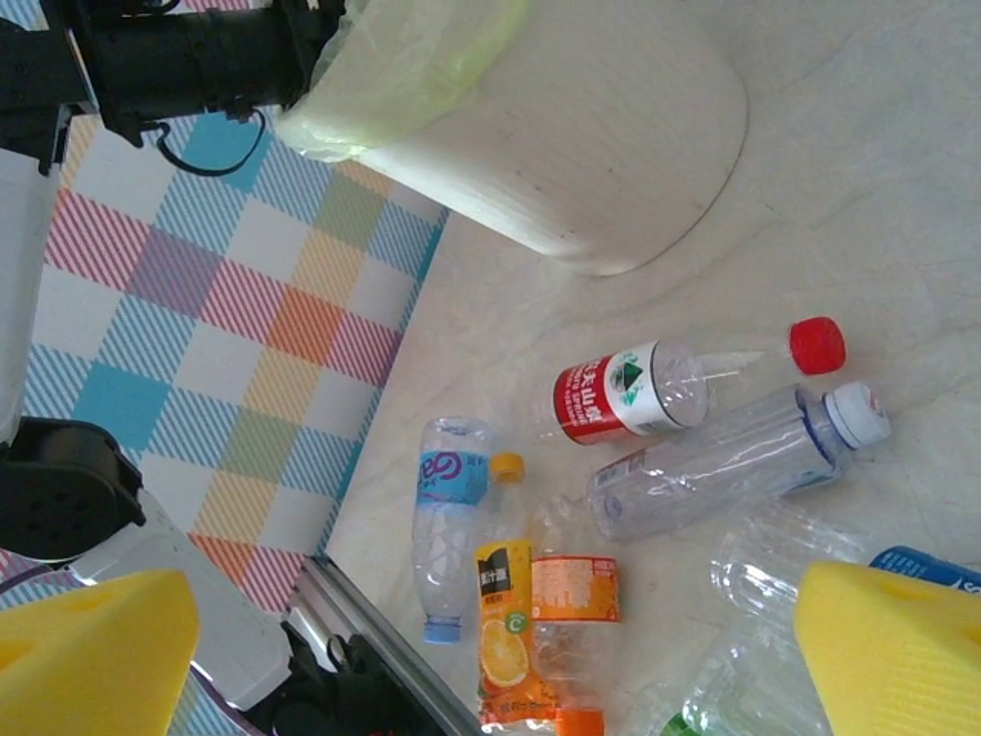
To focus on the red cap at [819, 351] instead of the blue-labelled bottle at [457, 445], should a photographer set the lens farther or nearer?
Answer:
Nearer.
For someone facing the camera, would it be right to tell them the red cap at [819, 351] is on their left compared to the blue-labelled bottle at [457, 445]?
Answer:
Yes.
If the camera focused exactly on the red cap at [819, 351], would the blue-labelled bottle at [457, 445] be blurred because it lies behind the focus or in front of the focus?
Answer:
Behind the focus.
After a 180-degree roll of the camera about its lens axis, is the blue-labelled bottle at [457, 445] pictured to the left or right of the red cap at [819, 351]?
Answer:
Right.
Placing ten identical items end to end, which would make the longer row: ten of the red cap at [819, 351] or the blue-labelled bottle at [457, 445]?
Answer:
The blue-labelled bottle.
